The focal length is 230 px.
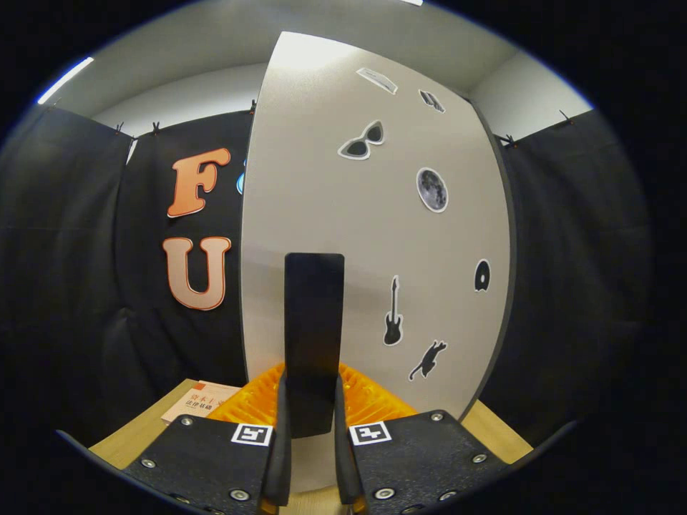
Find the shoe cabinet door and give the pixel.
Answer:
(373, 237)

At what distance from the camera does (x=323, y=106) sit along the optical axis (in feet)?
0.539

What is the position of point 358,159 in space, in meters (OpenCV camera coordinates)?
(0.014, -0.091, 0.177)

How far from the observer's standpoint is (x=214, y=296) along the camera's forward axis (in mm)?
707

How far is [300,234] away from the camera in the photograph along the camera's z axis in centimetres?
15.7

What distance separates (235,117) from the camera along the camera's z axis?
2.459 ft

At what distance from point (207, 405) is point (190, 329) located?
1.376 ft

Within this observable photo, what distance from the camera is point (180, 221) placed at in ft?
2.285

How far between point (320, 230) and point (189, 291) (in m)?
0.770

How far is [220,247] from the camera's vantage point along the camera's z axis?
2.311ft

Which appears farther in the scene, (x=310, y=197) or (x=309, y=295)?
(x=310, y=197)

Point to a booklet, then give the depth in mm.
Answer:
(200, 400), 396 mm

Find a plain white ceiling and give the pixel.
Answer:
(245, 36)

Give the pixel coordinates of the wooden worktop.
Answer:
(130, 440)

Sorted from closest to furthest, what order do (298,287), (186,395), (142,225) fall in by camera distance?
(298,287) < (186,395) < (142,225)

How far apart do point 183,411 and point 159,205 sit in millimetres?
828

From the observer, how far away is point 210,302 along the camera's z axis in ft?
2.318

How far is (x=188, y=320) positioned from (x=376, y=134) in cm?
88.7

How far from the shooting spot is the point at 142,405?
1.649 feet

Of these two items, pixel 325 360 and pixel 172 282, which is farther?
pixel 172 282

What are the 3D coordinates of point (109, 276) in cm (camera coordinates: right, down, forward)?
(-89.4, 7.2, 55.9)
